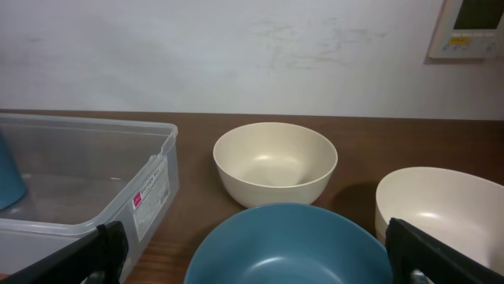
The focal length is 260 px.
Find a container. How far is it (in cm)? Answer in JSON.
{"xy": [97, 164], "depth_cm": 38.9}
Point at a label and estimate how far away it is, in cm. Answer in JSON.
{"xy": [151, 196], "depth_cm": 28.3}
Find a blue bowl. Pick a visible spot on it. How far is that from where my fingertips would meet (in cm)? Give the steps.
Where the fingertips would meet: at (249, 235), depth ≈ 9.5 cm
Blue bowl: at (286, 243), depth ≈ 26.4 cm
Ahead = object depth - fingertip depth = 26.4 - 9.5 = 16.9 cm
Right of the fingertips ≈ 3.8 cm
Down from the fingertips ≈ 7.1 cm
Distance = √(ahead² + right² + down²) = √(16.9² + 3.8² + 7.1²) = 18.7 cm
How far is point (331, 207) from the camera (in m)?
0.352
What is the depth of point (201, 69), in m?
0.594
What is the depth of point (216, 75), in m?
0.598
